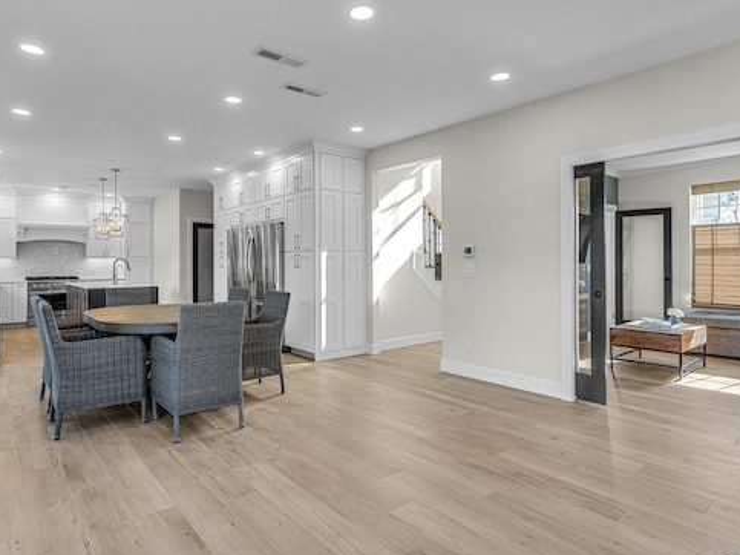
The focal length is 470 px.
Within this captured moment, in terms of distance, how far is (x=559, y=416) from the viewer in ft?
12.6

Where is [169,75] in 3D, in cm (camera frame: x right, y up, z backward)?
(-161, 161, -365)

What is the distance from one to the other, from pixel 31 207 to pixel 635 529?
10.6 m

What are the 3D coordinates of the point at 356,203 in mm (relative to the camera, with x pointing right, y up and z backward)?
(-199, 991, -6239)

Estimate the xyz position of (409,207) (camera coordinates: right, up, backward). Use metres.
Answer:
(0.57, 1.04, -7.03)

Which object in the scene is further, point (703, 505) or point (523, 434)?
point (523, 434)

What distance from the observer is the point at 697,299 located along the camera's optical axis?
711 centimetres

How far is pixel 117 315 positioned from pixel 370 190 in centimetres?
352

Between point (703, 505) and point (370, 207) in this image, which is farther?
point (370, 207)

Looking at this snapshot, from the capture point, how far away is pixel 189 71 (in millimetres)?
3566

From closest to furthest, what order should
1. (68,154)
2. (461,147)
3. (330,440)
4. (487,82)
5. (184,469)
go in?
(184,469) < (330,440) < (487,82) < (461,147) < (68,154)

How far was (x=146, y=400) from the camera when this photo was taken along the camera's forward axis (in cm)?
352

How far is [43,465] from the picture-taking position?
8.90 feet

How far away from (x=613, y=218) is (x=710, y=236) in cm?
125

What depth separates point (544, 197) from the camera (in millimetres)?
4425

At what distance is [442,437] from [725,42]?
3328 millimetres

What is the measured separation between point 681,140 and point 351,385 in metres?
3.42

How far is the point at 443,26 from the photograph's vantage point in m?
3.04

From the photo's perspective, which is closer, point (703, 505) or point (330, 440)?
point (703, 505)

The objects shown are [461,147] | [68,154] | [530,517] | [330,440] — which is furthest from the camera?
[68,154]

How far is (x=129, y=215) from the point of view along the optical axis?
949cm

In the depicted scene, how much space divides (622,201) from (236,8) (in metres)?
6.90

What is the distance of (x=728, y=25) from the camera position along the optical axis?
10.3ft
